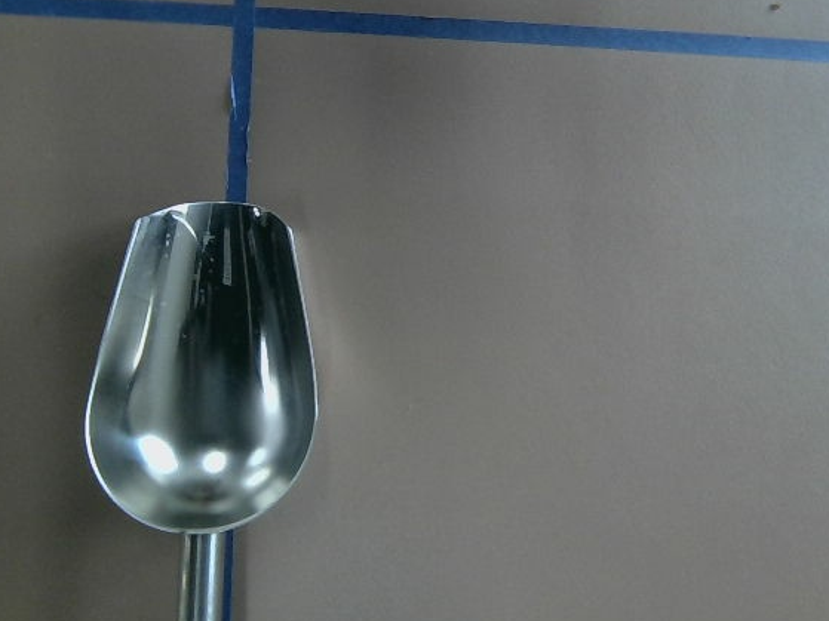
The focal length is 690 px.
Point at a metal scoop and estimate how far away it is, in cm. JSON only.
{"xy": [203, 402], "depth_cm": 30.9}
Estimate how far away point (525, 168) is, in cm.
34.2
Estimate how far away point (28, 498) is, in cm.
33.8
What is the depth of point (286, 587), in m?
0.346
